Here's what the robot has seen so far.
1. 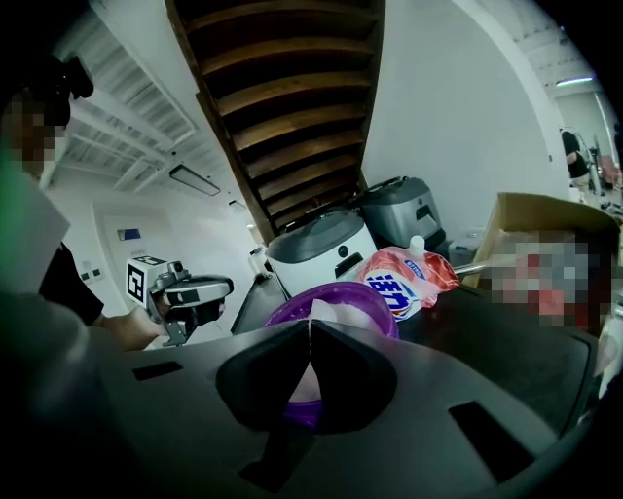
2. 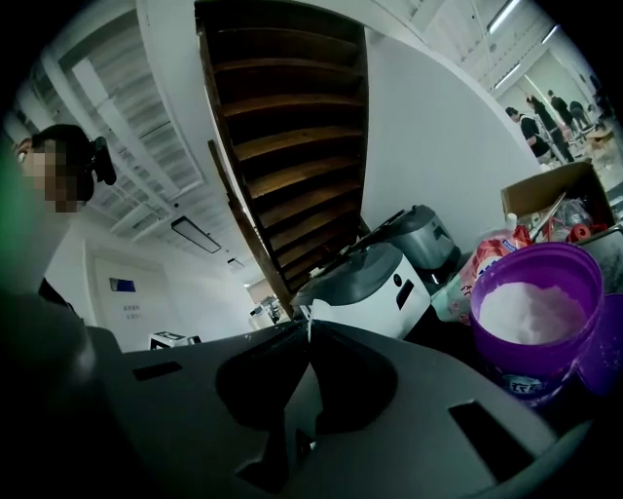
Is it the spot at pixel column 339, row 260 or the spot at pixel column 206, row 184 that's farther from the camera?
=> The spot at pixel column 206, row 184.
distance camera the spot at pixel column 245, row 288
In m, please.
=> Around 4.603 m.
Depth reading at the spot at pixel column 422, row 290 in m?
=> Around 0.592 m.
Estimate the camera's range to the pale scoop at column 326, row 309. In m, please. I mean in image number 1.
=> Around 0.135 m.
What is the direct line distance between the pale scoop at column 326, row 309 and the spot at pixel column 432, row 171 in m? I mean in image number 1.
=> Around 1.358 m.
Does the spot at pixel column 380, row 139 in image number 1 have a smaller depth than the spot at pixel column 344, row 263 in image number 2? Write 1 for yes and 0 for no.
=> 0
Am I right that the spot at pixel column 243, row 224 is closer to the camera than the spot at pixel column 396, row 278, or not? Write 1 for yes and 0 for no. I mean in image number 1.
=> 0
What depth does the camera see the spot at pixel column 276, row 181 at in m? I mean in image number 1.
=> Around 1.398 m.
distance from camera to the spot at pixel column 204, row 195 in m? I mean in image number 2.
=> Around 1.563 m.
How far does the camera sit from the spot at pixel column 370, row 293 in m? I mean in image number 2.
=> Around 0.479 m.
